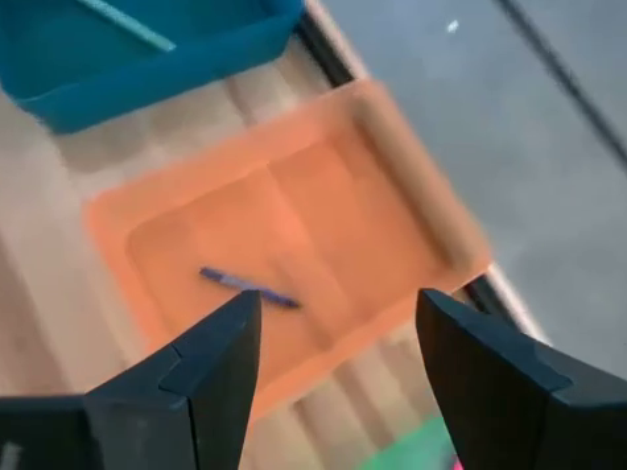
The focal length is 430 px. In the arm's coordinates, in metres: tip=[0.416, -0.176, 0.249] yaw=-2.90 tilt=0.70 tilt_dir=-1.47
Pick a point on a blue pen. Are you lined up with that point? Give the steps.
Blue pen: at (221, 277)
Going straight down, the gripper lands at: (279, 356)
Offset right in the image ~ -0.051 m
Offset up in the image ~ 0.062 m
Image right, in the arm's axes = (cos(yaw), sin(yaw)) = (cos(-2.90), sin(-2.90)) = (-0.971, -0.239)
Image up, in the arm's axes = (-sin(yaw), cos(yaw)) = (0.239, -0.971)
Move = offset right * image right + offset up * image up = -0.051 * (-0.971, -0.239) + 0.062 * (0.239, -0.971) = (0.064, -0.048) m
Goal = tip + move = (0.416, -0.176) + (0.064, -0.048) = (0.480, -0.224) m
Distance to move = sqrt(0.064**2 + (-0.048)**2) = 0.080 m
Lined up (within 0.02 m)? 0.080 >= 0.02, so no
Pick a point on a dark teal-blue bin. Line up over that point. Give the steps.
Dark teal-blue bin: at (71, 54)
Going straight down, the gripper lands at: (279, 356)
Offset right in the image ~ -0.203 m
Offset up in the image ~ 0.267 m
Image right, in the arm's axes = (cos(yaw), sin(yaw)) = (cos(-2.90), sin(-2.90)) = (-0.971, -0.239)
Image up, in the arm's axes = (-sin(yaw), cos(yaw)) = (0.239, -0.971)
Move = offset right * image right + offset up * image up = -0.203 * (-0.971, -0.239) + 0.267 * (0.239, -0.971) = (0.261, -0.211) m
Goal = tip + move = (0.416, -0.176) + (0.261, -0.211) = (0.677, -0.387) m
Distance to move = sqrt(0.261**2 + (-0.211)**2) = 0.336 m
Lined up to begin with (within 0.02 m)? 0.336 >= 0.02, so no
